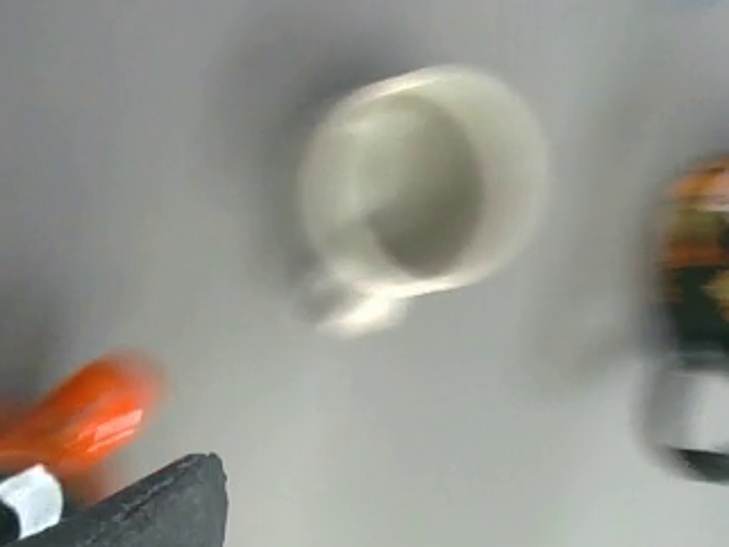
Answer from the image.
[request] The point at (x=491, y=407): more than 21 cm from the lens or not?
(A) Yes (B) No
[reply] (A)
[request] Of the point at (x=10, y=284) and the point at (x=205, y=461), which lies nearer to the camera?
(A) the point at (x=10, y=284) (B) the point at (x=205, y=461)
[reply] (B)
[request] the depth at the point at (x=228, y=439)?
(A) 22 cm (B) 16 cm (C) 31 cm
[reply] (C)
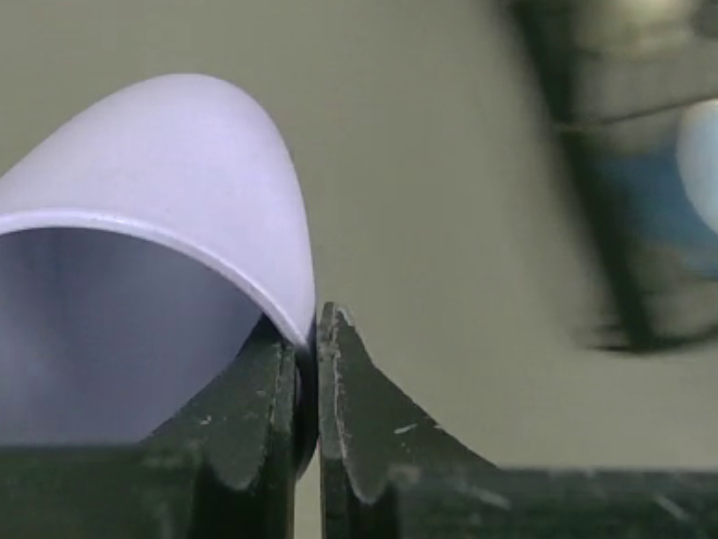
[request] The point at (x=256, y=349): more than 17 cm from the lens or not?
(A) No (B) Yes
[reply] (A)
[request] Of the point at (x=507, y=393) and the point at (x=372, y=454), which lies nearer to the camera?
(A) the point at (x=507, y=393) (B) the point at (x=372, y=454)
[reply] (B)
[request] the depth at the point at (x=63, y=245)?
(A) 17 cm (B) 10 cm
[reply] (A)
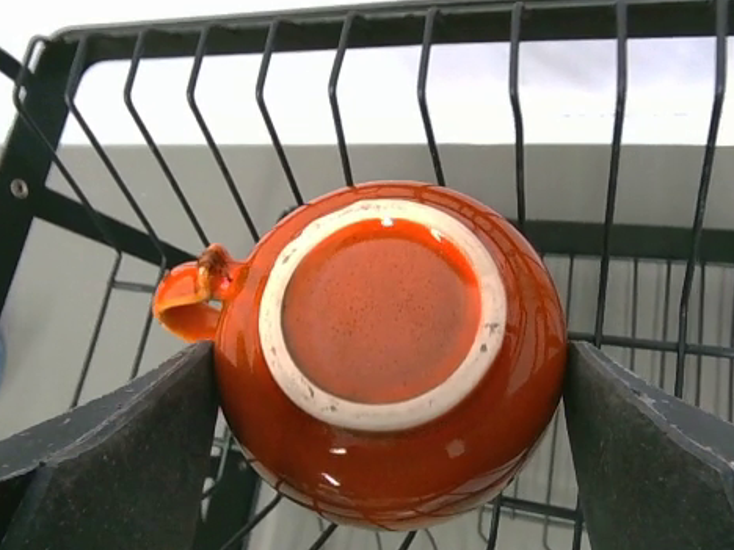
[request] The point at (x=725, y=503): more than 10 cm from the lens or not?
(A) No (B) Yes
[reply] (A)
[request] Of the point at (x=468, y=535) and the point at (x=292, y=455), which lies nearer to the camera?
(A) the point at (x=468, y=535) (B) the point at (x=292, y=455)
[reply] (B)
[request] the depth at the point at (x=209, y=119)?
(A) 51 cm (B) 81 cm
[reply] (A)
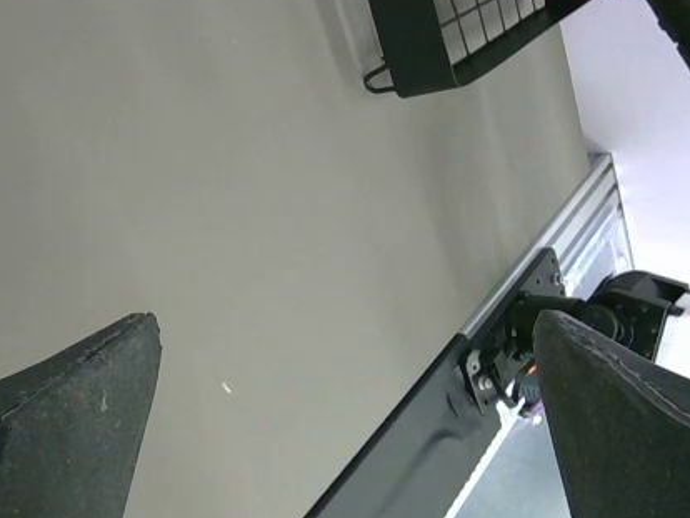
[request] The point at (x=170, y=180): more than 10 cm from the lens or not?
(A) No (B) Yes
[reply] (B)
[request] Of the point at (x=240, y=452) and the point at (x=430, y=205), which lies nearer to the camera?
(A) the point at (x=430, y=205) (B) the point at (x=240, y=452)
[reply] (B)
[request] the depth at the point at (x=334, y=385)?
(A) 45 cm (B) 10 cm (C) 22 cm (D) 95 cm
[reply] (A)
